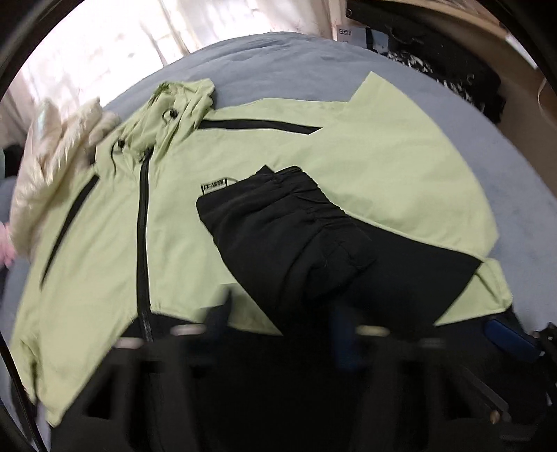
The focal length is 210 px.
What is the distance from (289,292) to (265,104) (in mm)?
242

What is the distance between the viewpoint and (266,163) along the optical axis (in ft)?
0.616

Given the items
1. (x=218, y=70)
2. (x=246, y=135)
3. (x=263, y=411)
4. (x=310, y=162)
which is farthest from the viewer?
(x=218, y=70)

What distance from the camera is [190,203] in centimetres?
18.1

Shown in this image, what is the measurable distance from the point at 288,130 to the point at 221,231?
13.7 centimetres

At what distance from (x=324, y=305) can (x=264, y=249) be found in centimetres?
4.6

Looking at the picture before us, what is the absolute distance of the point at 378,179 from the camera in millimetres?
150

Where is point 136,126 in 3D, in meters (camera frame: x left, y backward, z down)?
(0.243, -0.276, -0.189)

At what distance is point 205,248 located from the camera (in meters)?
0.153

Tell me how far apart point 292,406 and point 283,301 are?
6.0 centimetres

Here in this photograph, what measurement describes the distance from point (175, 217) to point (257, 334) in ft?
0.411

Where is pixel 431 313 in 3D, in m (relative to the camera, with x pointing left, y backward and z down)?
(-0.087, -0.093, 0.045)

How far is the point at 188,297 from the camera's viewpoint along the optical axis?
13.4cm

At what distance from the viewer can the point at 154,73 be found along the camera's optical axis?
568 mm

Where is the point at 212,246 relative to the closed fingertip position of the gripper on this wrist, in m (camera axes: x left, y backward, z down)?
(0.048, -0.023, -0.027)

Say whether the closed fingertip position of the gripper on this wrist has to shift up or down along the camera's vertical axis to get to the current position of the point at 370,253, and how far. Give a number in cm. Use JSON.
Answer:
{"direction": "up", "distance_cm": 2.4}

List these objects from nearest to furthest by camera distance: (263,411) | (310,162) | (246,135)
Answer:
(263,411)
(310,162)
(246,135)

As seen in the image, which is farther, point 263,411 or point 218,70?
point 218,70

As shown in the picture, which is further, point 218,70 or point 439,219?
point 218,70

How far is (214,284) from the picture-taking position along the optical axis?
0.136 m

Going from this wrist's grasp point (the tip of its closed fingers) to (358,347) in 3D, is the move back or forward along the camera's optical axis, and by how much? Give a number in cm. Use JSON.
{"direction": "back", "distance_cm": 6.5}

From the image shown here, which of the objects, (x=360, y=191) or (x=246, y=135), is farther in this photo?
(x=246, y=135)

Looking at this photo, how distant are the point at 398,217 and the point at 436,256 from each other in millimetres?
39

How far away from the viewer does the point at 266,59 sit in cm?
35.6

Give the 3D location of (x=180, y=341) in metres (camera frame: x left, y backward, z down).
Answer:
(0.034, -0.062, 0.037)

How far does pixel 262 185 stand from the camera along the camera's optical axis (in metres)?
0.146

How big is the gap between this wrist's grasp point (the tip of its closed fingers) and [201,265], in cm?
5.8
